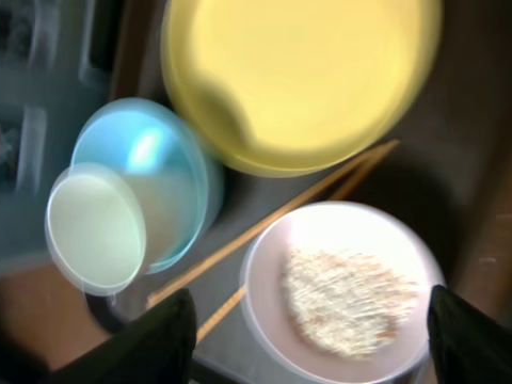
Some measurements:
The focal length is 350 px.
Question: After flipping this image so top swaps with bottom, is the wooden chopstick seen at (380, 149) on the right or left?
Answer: Right

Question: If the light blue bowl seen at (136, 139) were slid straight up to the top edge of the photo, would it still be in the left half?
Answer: Yes

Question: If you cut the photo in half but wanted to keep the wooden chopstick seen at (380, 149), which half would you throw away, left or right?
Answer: Left

